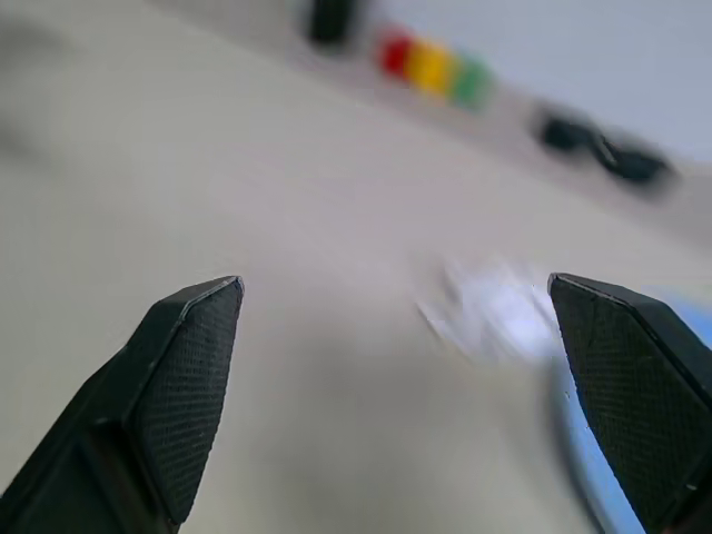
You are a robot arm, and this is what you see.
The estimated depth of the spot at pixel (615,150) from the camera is 0.46 m.
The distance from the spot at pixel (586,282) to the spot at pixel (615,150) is 0.45 m.
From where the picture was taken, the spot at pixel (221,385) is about 0.09 m away.
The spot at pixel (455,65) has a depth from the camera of 0.49 m.
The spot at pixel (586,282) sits 0.09 m from the camera.
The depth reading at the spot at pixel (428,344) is 0.24 m.
